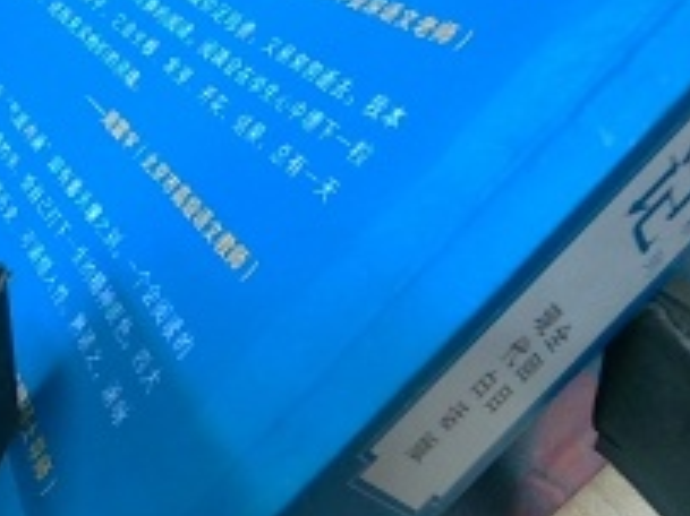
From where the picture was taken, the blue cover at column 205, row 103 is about 0.097 m away.
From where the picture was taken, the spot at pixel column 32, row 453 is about 0.086 m away.
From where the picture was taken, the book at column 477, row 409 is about 0.070 m away.
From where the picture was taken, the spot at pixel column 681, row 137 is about 0.065 m away.
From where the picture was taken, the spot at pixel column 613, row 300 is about 0.072 m away.
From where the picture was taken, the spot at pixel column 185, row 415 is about 0.077 m away.
